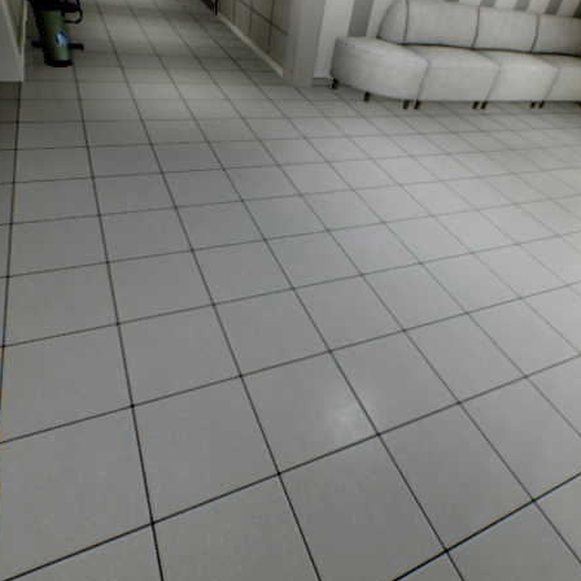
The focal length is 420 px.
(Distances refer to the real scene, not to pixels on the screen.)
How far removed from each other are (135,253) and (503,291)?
2.46 meters

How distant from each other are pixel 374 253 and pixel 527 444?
1.48 meters

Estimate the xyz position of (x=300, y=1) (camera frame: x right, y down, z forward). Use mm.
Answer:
(118, -3339, 4664)

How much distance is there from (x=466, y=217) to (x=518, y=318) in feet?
3.83

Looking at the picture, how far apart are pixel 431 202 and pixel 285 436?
256 cm

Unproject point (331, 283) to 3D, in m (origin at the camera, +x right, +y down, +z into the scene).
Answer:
(0.27, -0.05, 2.65)

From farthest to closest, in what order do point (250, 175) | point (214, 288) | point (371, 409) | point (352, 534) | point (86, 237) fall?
point (250, 175) → point (86, 237) → point (214, 288) → point (371, 409) → point (352, 534)

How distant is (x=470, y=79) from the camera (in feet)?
17.1

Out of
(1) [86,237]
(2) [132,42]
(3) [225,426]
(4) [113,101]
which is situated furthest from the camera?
(2) [132,42]

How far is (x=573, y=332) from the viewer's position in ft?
8.62

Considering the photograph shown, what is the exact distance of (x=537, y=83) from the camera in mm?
5727

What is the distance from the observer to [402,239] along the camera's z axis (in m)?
3.12

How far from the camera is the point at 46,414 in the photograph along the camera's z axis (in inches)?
71.2

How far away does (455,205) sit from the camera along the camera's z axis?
3614mm

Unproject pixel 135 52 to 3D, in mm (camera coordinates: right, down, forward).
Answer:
(-2001, -3093, 5330)

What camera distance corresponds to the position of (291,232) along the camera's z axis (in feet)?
9.77

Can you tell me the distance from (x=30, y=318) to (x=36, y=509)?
96 cm

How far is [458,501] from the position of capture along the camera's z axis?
1.77 meters

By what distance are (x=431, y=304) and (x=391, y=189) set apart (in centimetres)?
141

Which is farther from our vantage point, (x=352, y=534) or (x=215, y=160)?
(x=215, y=160)

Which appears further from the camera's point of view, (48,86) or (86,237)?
(48,86)

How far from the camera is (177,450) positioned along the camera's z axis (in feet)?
5.81

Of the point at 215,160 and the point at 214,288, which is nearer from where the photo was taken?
the point at 214,288
